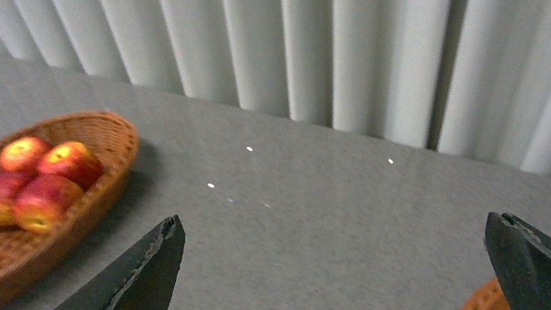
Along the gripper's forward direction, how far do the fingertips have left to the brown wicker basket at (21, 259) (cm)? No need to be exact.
I'd say 19 centimeters.
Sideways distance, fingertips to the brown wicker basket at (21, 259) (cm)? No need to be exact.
28 centimeters left, roughly.
